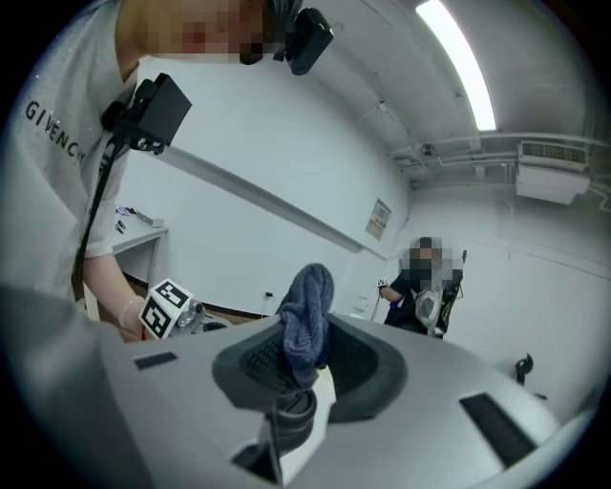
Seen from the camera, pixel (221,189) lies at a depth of four feet.
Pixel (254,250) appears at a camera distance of five feet.
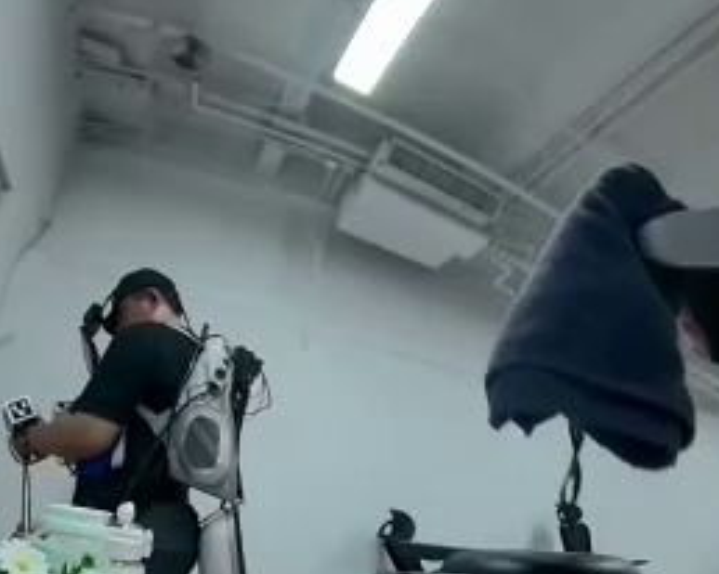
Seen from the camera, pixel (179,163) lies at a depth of ten feet.
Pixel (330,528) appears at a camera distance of seven feet.
